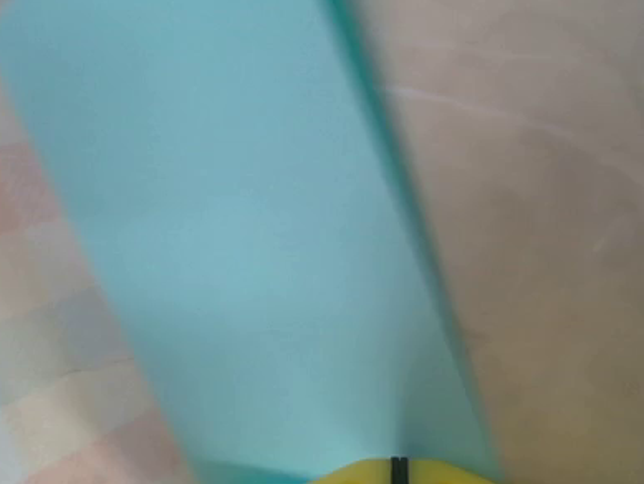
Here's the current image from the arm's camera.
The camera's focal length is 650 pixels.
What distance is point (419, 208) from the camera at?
About 7.5 cm.

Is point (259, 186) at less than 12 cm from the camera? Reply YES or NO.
YES

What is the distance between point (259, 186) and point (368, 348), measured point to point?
Just about 2.9 cm.

